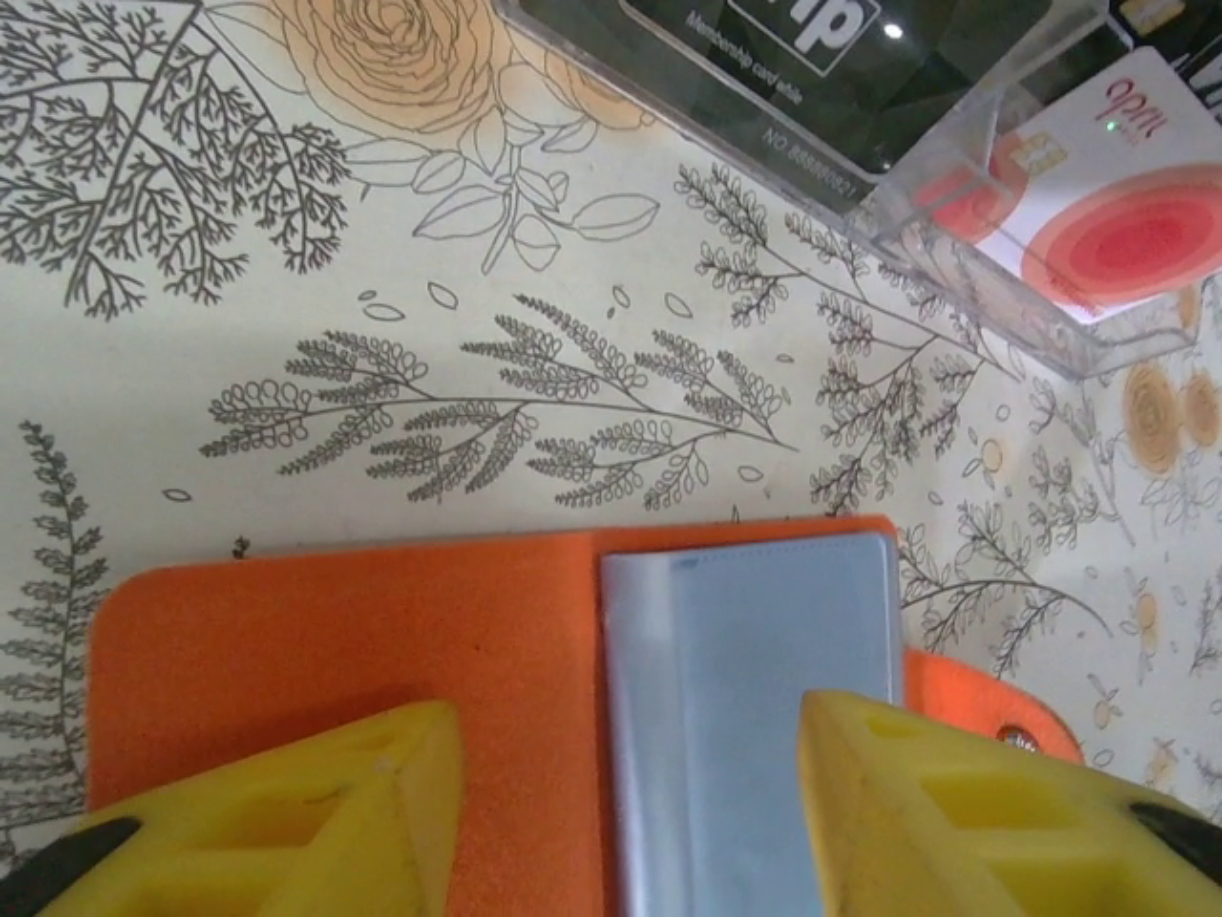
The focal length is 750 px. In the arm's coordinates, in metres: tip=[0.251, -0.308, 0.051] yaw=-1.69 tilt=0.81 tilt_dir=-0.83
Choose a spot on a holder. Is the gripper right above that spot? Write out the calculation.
Holder: pixel (344, 650)
Spot straight below the gripper: (538, 701)
Gap right in the picture ≈ -0.029 m
Gap up in the picture ≈ 0.010 m
Picture right, in the arm's axes = (cos(yaw), sin(yaw)) = (cos(-1.69), sin(-1.69)) = (-0.119, -0.993)
Picture up, in the arm's axes = (-sin(yaw), cos(yaw)) = (0.993, -0.119)
Move = gap right · picture right + gap up · picture up = -0.029 · (-0.119, -0.993) + 0.010 · (0.993, -0.119) = (0.013, 0.028) m
Target = tip + move = (0.251, -0.308) + (0.013, 0.028) = (0.264, -0.280) m
Length of the move = √(0.013² + 0.028²) = 0.031 m
Lined up (within 0.02 m)? 0.031 ≥ 0.02, so no
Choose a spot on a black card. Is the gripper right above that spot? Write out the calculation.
Black card: pixel (821, 39)
Spot straight below the gripper: (538, 701)
Gap right in the picture ≈ 0.048 m
Gap up in the picture ≈ 0.118 m
Picture right, in the arm's axes = (cos(yaw), sin(yaw)) = (cos(-1.69), sin(-1.69)) = (-0.119, -0.993)
Picture up, in the arm's axes = (-sin(yaw), cos(yaw)) = (0.993, -0.119)
Move = gap right · picture right + gap up · picture up = 0.048 · (-0.119, -0.993) + 0.118 · (0.993, -0.119) = (0.111, -0.062) m
Target = tip + move = (0.251, -0.308) + (0.111, -0.062) = (0.362, -0.370) m
Length of the move = √(0.111² + (-0.062)²) = 0.127 m
Lined up (within 0.02 m)? 0.127 ≥ 0.02, so no
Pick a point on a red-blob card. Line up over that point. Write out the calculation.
Red-blob card: pixel (1127, 230)
Spot straight below the gripper: (538, 701)
Gap right in the picture ≈ 0.151 m
Gap up in the picture ≈ 0.102 m
Picture right, in the arm's axes = (cos(yaw), sin(yaw)) = (cos(-1.69), sin(-1.69)) = (-0.119, -0.993)
Picture up, in the arm's axes = (-sin(yaw), cos(yaw)) = (0.993, -0.119)
Move = gap right · picture right + gap up · picture up = 0.151 · (-0.119, -0.993) + 0.102 · (0.993, -0.119) = (0.083, -0.162) m
Target = tip + move = (0.251, -0.308) + (0.083, -0.162) = (0.334, -0.470) m
Length of the move = √(0.083² + (-0.162)²) = 0.182 m
Lined up before moving (within 0.02 m)? 0.182 ≥ 0.02, so no
